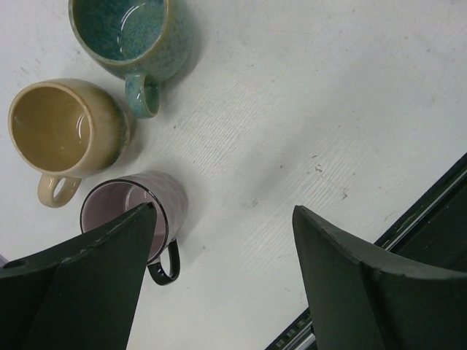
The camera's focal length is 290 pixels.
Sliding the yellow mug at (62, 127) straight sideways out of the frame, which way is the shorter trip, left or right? left
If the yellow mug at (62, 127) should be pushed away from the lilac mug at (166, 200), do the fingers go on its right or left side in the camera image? right
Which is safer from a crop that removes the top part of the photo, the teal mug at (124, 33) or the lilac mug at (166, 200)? the lilac mug
